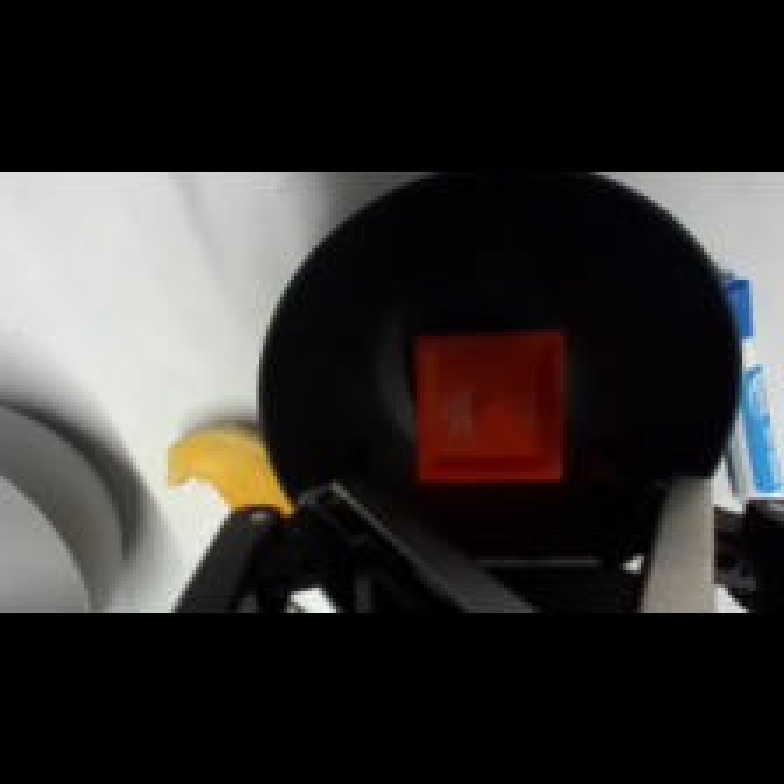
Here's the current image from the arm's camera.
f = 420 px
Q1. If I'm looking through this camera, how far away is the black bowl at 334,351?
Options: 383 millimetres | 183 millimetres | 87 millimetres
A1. 183 millimetres

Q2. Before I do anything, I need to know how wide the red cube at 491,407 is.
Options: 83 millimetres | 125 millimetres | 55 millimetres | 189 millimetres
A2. 55 millimetres

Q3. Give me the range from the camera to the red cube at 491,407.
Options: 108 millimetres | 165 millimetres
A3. 165 millimetres

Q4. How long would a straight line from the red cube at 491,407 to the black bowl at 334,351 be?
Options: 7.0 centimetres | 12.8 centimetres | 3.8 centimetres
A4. 7.0 centimetres

